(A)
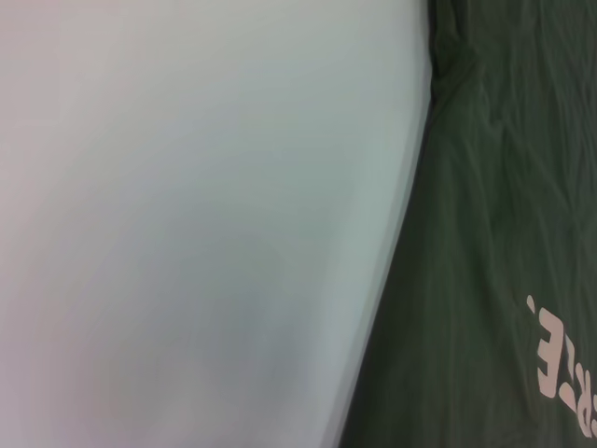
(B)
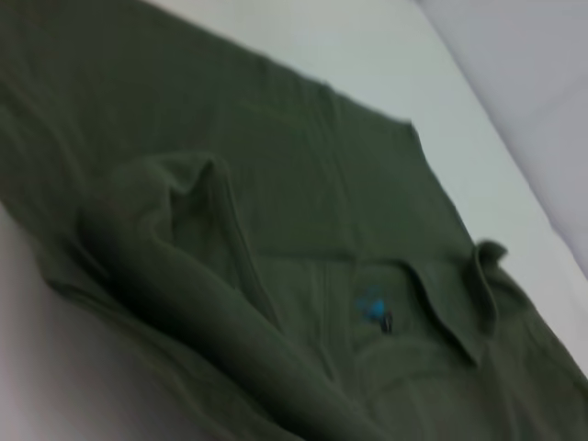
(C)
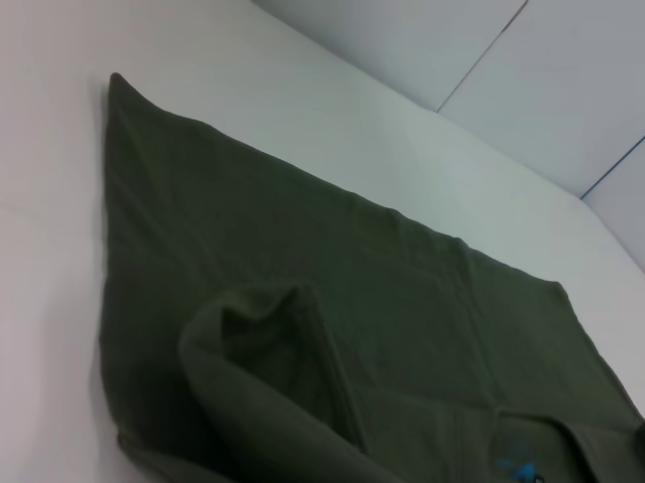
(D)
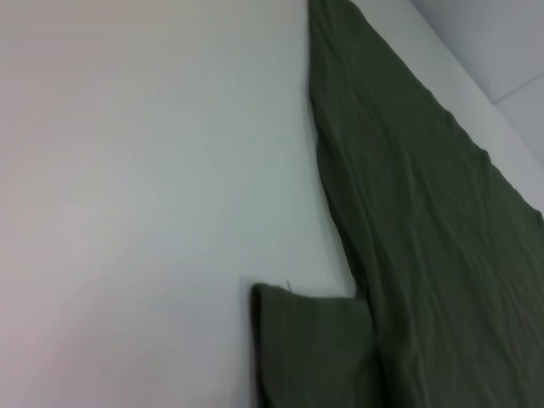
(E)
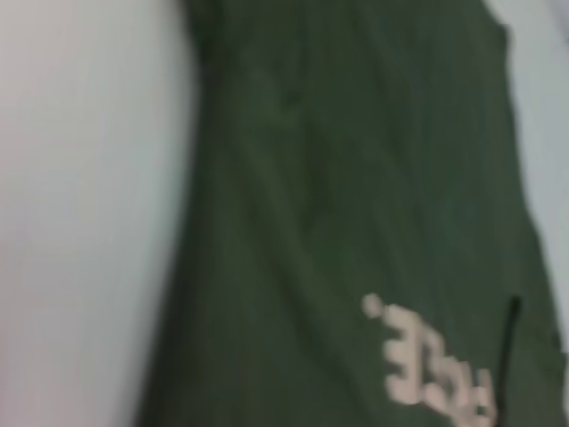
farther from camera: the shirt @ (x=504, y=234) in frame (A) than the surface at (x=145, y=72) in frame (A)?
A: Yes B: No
A: Yes
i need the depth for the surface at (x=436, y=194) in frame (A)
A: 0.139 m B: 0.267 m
B: 0.267 m
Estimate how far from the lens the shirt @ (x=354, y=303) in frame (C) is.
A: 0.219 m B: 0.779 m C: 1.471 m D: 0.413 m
D: 0.413 m
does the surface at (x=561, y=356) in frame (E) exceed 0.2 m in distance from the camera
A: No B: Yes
B: Yes
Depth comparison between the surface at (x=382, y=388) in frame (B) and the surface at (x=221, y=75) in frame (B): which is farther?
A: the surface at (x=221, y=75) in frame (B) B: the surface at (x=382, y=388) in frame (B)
A: the surface at (x=221, y=75) in frame (B)
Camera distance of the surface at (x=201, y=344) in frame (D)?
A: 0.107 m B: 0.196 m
B: 0.196 m
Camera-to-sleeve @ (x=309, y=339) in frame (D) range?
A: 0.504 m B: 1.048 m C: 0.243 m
C: 0.243 m
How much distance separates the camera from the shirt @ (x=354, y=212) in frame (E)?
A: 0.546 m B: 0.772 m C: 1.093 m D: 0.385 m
D: 0.385 m
